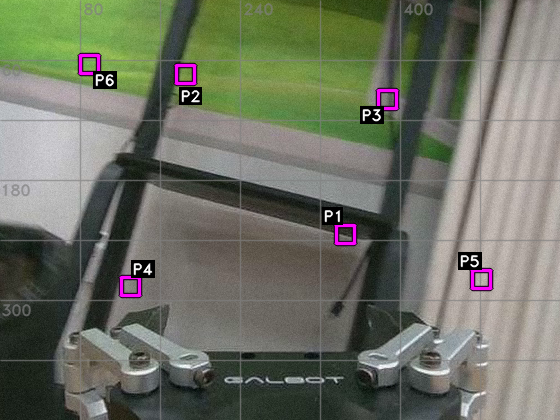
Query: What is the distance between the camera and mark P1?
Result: Its depth is about 907 mm.
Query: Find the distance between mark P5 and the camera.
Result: It's about 797 mm away.
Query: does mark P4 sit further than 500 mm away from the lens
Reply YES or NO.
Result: YES
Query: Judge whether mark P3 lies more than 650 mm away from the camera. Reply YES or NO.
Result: YES
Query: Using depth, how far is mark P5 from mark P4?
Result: Around 733 mm.
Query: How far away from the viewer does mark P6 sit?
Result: It's 1044 mm away.
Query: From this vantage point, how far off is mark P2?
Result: Estimated at 1027 mm.
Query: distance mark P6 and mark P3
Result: About 725 mm apart.
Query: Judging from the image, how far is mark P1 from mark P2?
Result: Close to 534 mm.
